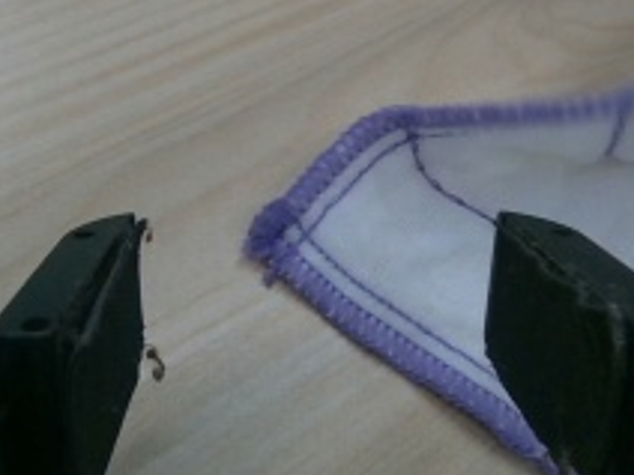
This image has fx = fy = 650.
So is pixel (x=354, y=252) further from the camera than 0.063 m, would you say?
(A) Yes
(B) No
(A)
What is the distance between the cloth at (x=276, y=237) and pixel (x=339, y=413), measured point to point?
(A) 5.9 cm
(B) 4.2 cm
(B)
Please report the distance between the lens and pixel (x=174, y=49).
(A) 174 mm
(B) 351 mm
(A)
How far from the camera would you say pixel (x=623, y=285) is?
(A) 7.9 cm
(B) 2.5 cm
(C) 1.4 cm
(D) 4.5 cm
(A)
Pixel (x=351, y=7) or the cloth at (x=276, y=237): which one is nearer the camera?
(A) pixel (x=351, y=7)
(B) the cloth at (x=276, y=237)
(B)
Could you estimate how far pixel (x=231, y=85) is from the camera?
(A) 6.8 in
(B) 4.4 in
(A)
